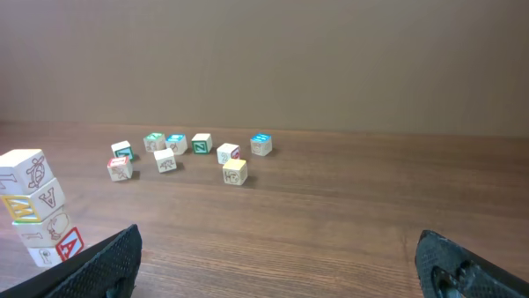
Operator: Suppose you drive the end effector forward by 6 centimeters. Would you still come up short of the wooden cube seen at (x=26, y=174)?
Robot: yes
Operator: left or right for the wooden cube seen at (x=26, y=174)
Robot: Looks like left.
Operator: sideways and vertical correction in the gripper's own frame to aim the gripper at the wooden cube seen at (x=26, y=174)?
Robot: Move the gripper 22.2 centimeters left and 6.0 centimeters down.
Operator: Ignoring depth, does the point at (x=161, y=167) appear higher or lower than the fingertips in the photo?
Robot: In the photo, the point at (x=161, y=167) appears higher than the fingertips.
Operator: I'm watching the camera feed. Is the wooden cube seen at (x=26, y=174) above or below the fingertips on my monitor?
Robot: In the photo, the wooden cube seen at (x=26, y=174) is above the fingertips.
